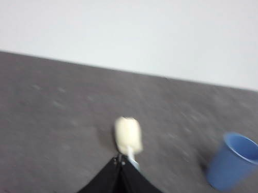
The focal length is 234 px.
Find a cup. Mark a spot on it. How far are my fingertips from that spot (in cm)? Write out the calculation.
Where the fingertips would meet: pixel (119, 163), depth ~ 13.3 cm
Cup: pixel (235, 161), depth ~ 43.4 cm
Ahead = object depth - fingertip depth = 43.4 - 13.3 = 30.1 cm
Right of the fingertips ~ 21.3 cm
Down from the fingertips ~ 5.7 cm
Distance = sqrt(ahead**2 + right**2 + down**2) = sqrt(30.1**2 + 21.3**2 + 5.7**2) = 37.3 cm
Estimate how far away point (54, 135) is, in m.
0.493
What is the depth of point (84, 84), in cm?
70.1
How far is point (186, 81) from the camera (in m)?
0.943
